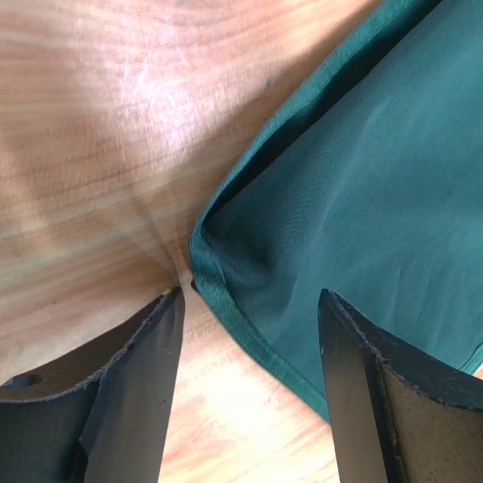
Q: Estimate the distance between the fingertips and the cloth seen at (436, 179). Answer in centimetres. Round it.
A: 10
